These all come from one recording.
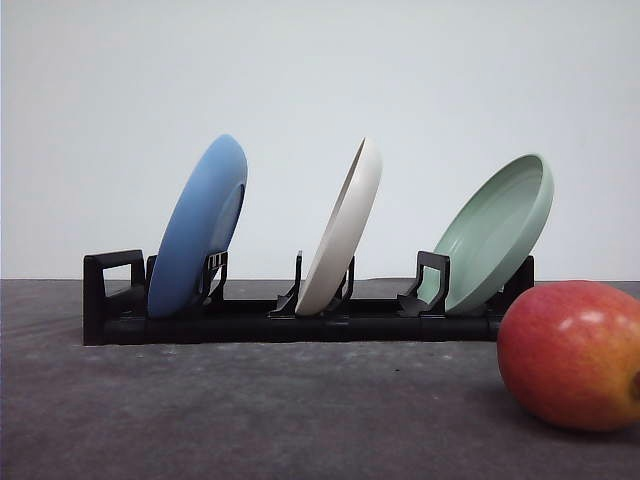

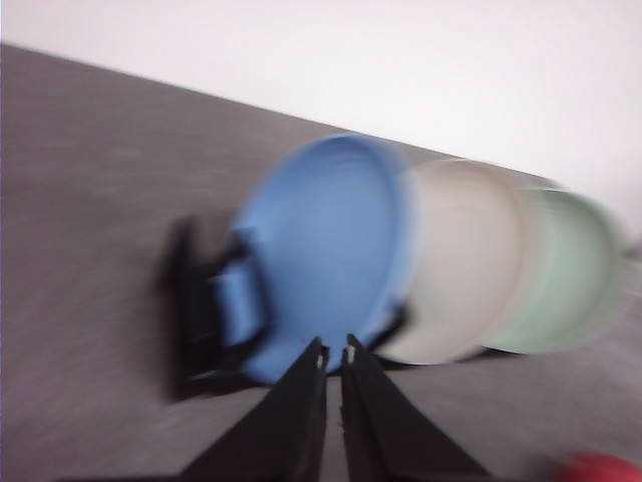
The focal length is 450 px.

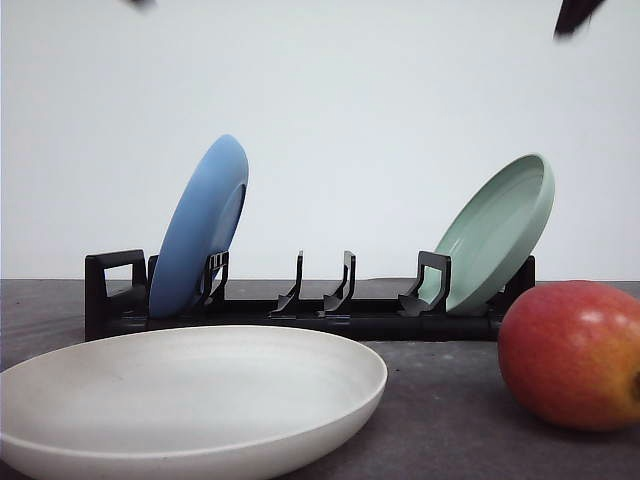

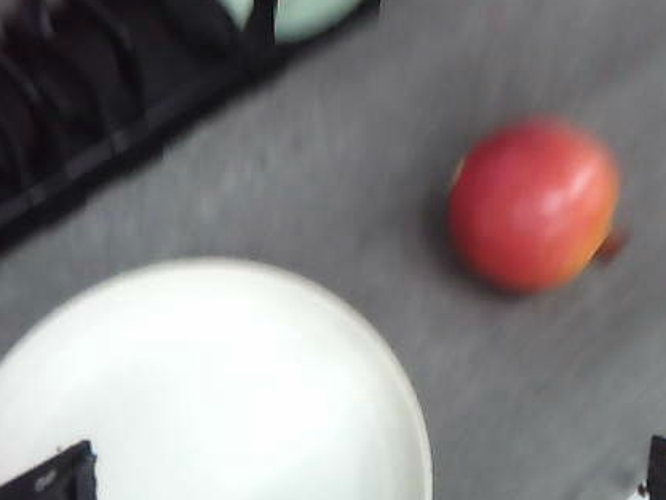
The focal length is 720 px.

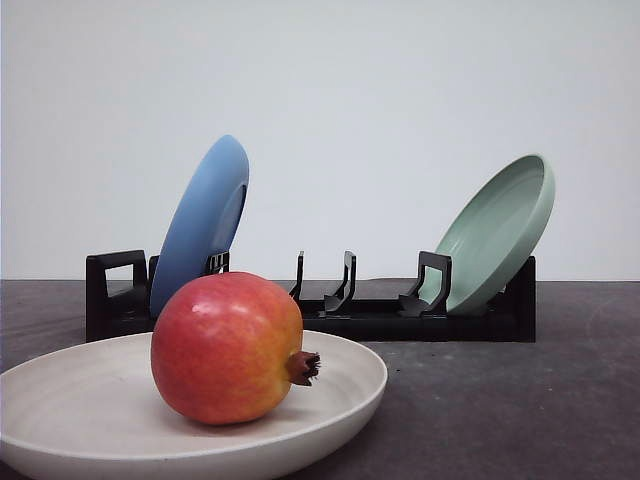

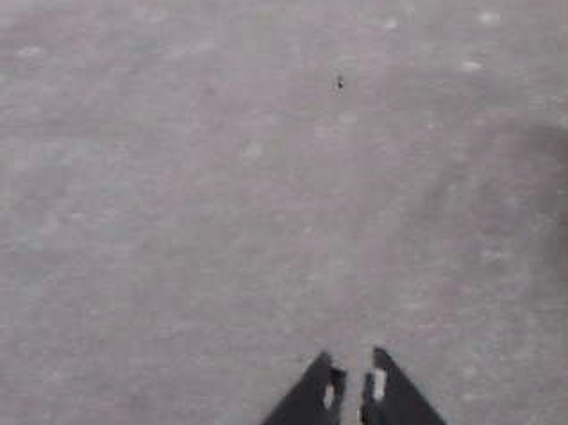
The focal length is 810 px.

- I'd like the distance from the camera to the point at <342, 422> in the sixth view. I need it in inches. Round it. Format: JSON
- {"answer_in": 4}
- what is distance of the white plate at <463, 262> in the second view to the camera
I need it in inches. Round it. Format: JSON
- {"answer_in": 18}
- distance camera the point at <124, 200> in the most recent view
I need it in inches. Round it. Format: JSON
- {"answer_in": 15}
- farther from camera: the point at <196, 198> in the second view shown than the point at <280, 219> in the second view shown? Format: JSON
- {"answer": true}
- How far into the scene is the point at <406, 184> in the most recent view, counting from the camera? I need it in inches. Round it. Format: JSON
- {"answer_in": 15}
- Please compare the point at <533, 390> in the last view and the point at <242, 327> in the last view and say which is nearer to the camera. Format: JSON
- {"answer": "point at <533, 390> in the last view"}
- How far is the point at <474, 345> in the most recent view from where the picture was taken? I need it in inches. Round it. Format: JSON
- {"answer_in": 11}
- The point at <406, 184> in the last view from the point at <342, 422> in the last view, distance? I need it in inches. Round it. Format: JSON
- {"answer_in": 11}
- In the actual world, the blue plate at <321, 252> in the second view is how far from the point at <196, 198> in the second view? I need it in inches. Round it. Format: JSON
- {"answer_in": 8}
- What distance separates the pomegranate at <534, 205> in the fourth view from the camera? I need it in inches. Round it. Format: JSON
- {"answer_in": 13}
